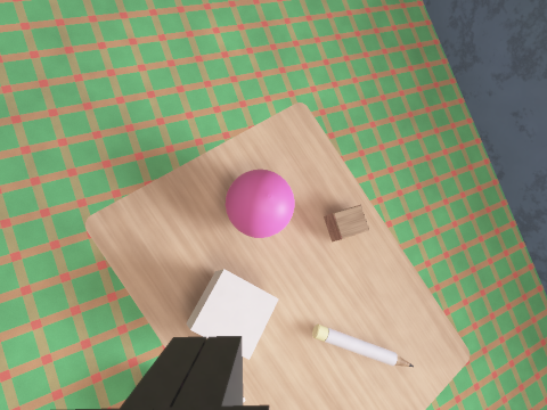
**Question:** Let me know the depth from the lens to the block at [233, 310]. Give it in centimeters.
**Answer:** 32.2 centimeters

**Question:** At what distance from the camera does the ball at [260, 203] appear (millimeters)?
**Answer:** 337 millimeters

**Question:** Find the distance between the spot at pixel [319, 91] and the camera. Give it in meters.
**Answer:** 0.455 meters

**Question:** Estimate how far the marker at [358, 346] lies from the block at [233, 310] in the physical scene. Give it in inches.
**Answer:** 5.9 inches

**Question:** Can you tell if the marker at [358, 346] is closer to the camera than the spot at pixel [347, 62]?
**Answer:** Yes

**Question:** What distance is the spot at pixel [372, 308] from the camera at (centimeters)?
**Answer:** 41.7 centimeters

